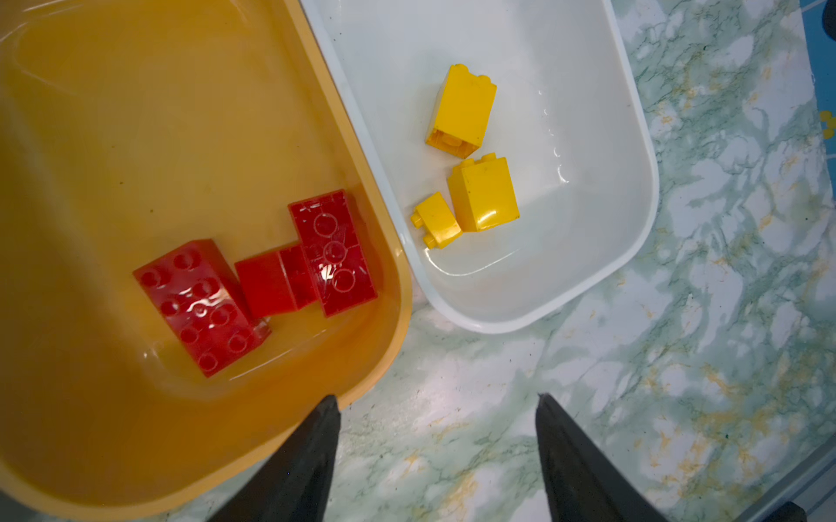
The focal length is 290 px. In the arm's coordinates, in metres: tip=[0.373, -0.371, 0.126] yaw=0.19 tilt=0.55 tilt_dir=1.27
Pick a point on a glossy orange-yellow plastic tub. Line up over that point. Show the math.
Glossy orange-yellow plastic tub: pixel (175, 120)
Spot straight below the gripper: (403, 359)
Gap right in the picture ≈ -0.120 m
Gap up in the picture ≈ 0.118 m
Picture right, in the arm's axes = (cos(yaw), sin(yaw)) = (cos(0.19), sin(0.19)) = (0.982, 0.189)
Picture up, in the arm's axes = (-sin(yaw), cos(yaw)) = (-0.189, 0.982)
Move = gap right · picture right + gap up · picture up = -0.120 · (0.982, 0.189) + 0.118 · (-0.189, 0.982) = (-0.140, 0.093) m
Target = tip + move = (0.373, -0.371) + (-0.140, 0.093) = (0.233, -0.278) m
Length of the move = √((-0.140)² + 0.093²) = 0.168 m
Lined up to begin with (within 0.02 m)? 0.168 ≥ 0.02, so no
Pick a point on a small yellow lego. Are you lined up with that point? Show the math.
Small yellow lego: pixel (468, 91)
Spot straight below the gripper: (403, 359)
Gap right in the picture ≈ 0.045 m
Gap up in the picture ≈ 0.138 m
Picture right, in the arm's axes = (cos(yaw), sin(yaw)) = (cos(0.19), sin(0.19)) = (0.982, 0.189)
Picture up, in the arm's axes = (-sin(yaw), cos(yaw)) = (-0.189, 0.982)
Move = gap right · picture right + gap up · picture up = 0.045 · (0.982, 0.189) + 0.138 · (-0.189, 0.982) = (0.018, 0.144) m
Target = tip + move = (0.373, -0.371) + (0.018, 0.144) = (0.391, -0.227) m
Length of the move = √(0.018² + 0.144²) = 0.145 m
Lined up (within 0.02 m)? 0.145 ≥ 0.02, so no
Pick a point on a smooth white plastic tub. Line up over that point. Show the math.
Smooth white plastic tub: pixel (567, 127)
Spot straight below the gripper: (403, 359)
Gap right in the picture ≈ 0.132 m
Gap up in the picture ≈ 0.132 m
Picture right, in the arm's axes = (cos(yaw), sin(yaw)) = (cos(0.19), sin(0.19)) = (0.982, 0.189)
Picture up, in the arm's axes = (-sin(yaw), cos(yaw)) = (-0.189, 0.982)
Move = gap right · picture right + gap up · picture up = 0.132 · (0.982, 0.189) + 0.132 · (-0.189, 0.982) = (0.105, 0.155) m
Target = tip + move = (0.373, -0.371) + (0.105, 0.155) = (0.478, -0.216) m
Length of the move = √(0.105² + 0.155²) = 0.187 m
Lined up to begin with (within 0.02 m)? 0.187 ≥ 0.02, so no
